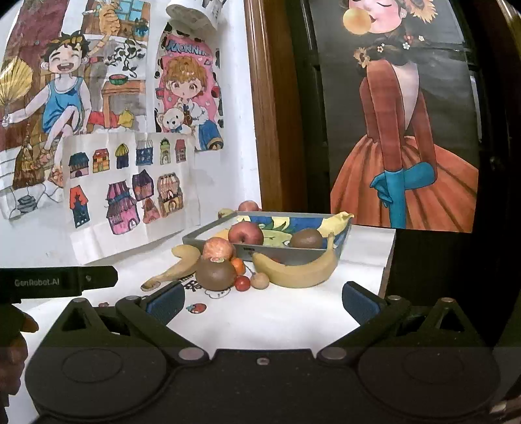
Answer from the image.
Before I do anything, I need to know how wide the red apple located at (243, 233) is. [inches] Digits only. 1.8
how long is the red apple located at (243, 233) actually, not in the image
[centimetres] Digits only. 6.9
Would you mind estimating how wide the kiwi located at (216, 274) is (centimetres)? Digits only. 6.6
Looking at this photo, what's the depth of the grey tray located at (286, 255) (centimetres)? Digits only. 43.6
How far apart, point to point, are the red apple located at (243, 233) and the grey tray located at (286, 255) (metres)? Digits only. 0.101
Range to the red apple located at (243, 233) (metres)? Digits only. 0.481
